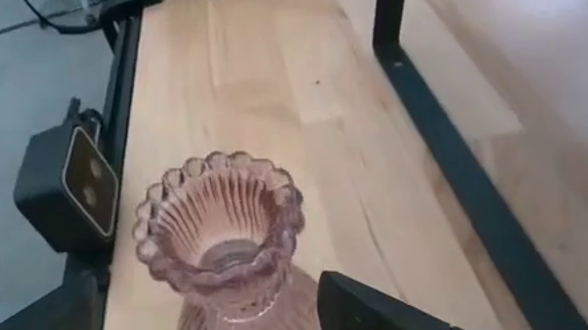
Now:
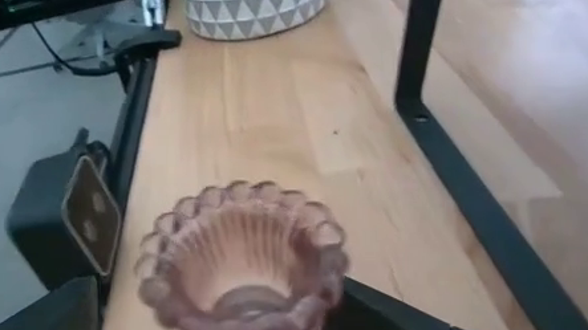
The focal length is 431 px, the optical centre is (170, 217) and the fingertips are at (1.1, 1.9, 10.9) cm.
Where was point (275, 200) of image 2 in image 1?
[247, 167]
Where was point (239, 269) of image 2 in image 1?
[222, 226]
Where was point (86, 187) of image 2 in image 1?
[83, 155]
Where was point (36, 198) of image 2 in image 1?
[37, 171]
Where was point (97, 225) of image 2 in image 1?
[96, 191]
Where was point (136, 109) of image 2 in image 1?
[124, 71]
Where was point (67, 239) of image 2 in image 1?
[70, 207]
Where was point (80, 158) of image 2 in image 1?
[74, 129]
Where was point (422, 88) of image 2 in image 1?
[400, 30]
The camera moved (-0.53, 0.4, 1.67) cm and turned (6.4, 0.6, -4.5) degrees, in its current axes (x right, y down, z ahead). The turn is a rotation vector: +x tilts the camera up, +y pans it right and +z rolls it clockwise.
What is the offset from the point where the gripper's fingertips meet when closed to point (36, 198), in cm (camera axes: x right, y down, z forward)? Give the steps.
Same point in image 1: (37, 171)
Lens distortion: small
Corrected for the turn = (37, 171) rotated by (-6.4, -0.6, 4.5) degrees = (35, 209)
Parallax in y = 209 - 198 = 11 px
Pixels from centre = 209 - 217 = -8 px
Depth = (focal length * move down - pixels from centre * move ahead) / parallax = (431 * 0.4 - (-8) * 1.67) / 11 = (172.4 - (-13.36)) / 11 = 185.76 / 11 = 16.9 cm
Right of the camera = (x - centre x) * depth / focal length = (36 - 170) * 16.9 / 431 = -5.3 cm
Down from the camera = (y - centre y) * depth / focal length = (198 - 217) * 16.9 / 431 = -0.7 cm
Offset = (right, down, depth) - fingertips = (-5.3, -0.7, 16.9) - (1.1, 1.9, 10.9) = (-6.4, -2.6, 6.0) cm
Between the fingers? no
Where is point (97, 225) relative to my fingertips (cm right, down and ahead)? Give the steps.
Same point in image 1: (96, 191)
Lens distortion: small
Corrected for the turn = (96, 191) rotated by (-6.4, -0.6, 4.5) degrees = (92, 233)
Parallax in y = 233 - 225 = 8 px, too small to triangulate
Estimated depth: about 18.6 cm
Right of the camera = (x - centre x) * depth / focal length = (97 - 170) * 18.6 / 431 = -3.2 cm
Down from the camera = (y - centre y) * depth / focal length = (225 - 217) * 18.6 / 431 = 0.3 cm
Offset = (right, down, depth) - fingertips = (-3.2, 0.3, 18.6) - (1.1, 1.9, 10.9) = (-4.3, -1.6, 7.7) cm
Between the fingers? no
